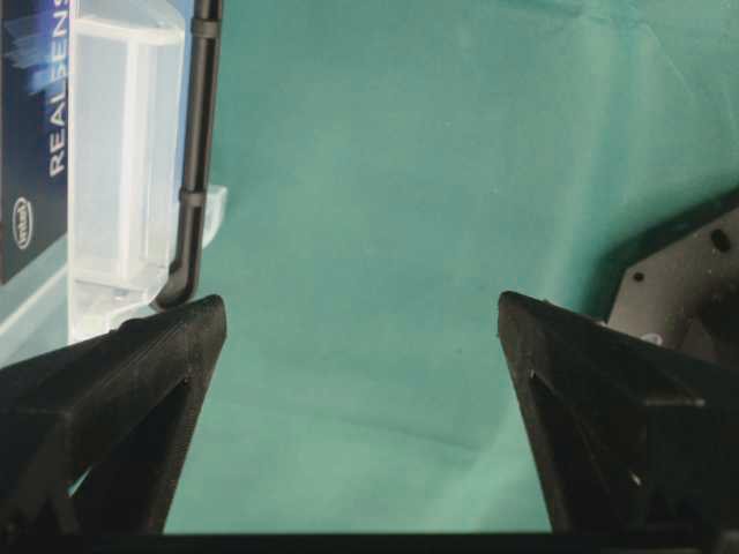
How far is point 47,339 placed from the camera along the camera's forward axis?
0.979ft

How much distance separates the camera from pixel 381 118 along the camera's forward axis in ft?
1.18

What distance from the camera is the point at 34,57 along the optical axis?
0.834ft

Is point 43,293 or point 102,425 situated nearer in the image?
point 102,425

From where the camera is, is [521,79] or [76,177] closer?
[76,177]

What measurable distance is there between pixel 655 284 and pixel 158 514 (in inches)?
11.62

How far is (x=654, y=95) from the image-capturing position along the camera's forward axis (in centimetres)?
34.6

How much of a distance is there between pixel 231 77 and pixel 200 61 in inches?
4.21

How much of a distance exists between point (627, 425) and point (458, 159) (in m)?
0.28

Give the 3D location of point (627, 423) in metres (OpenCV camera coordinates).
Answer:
(0.034, 0.017, 0.096)

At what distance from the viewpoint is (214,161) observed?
0.37 metres

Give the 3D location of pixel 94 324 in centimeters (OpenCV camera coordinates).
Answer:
(-8.1, 1.1, 22.5)

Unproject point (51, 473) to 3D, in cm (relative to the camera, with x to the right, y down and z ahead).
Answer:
(-3.8, 2.2, 9.0)

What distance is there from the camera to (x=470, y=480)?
445mm

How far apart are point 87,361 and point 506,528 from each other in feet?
1.30

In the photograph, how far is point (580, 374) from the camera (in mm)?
112

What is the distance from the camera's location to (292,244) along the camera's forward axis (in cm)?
38.9

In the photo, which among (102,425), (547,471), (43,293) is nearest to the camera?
(102,425)

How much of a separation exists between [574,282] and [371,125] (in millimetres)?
132

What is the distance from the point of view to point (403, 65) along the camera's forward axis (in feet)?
1.14

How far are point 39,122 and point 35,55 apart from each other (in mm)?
24

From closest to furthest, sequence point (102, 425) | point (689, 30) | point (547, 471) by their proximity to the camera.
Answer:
point (102, 425) → point (547, 471) → point (689, 30)

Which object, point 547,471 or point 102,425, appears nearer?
point 102,425
